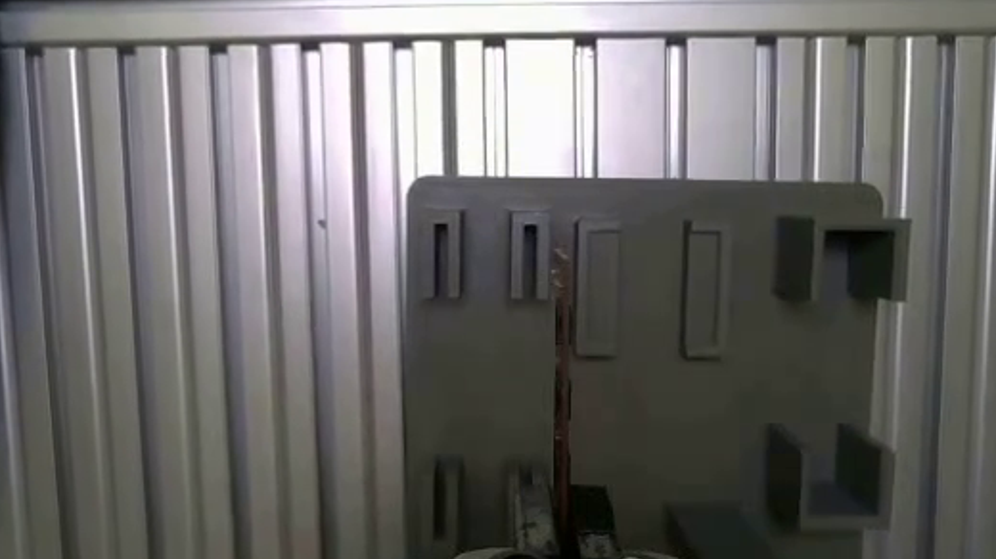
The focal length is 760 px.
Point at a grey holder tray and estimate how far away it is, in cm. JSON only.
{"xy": [726, 297], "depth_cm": 32.0}
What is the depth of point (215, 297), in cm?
33.3
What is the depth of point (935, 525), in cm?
34.7
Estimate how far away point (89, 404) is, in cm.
33.7
